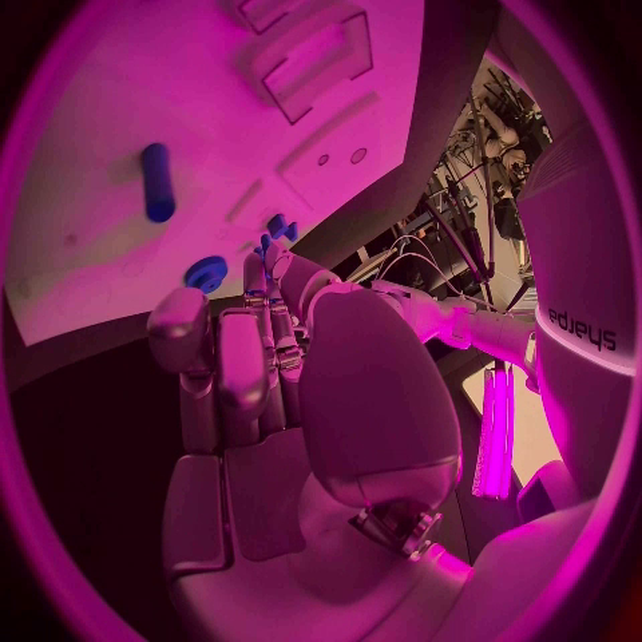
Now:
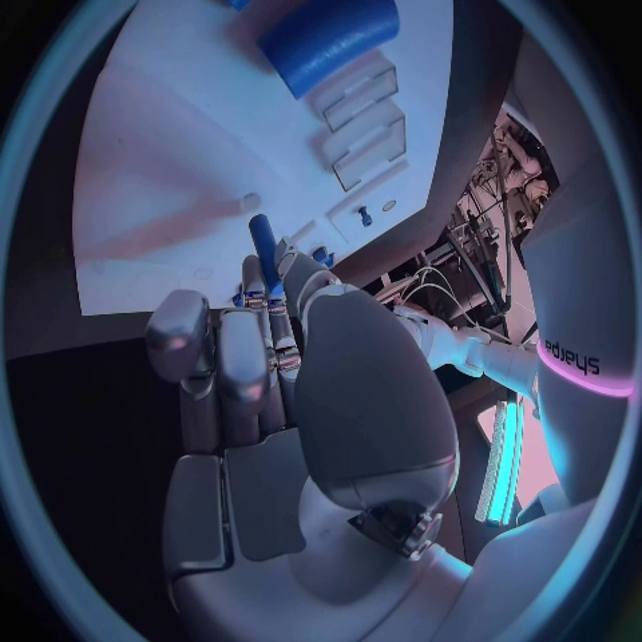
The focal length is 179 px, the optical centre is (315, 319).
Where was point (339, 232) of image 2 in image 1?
[297, 194]
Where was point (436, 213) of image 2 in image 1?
[415, 172]
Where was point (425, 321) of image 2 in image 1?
[408, 295]
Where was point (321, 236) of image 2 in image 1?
[274, 199]
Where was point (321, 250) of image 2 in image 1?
[277, 219]
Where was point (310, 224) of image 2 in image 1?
[257, 183]
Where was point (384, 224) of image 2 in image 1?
[355, 182]
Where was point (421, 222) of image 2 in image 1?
[398, 184]
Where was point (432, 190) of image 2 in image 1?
[410, 142]
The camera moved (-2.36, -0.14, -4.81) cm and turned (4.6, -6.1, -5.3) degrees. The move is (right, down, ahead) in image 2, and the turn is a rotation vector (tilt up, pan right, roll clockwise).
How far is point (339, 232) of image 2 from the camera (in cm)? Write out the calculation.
In image 1: (297, 194)
Lens distortion: too large to triangulate
Depth ~ 24.9 cm
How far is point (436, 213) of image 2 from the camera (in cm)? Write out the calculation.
In image 1: (415, 172)
Lens distortion: too large to triangulate
Depth ~ 34.6 cm
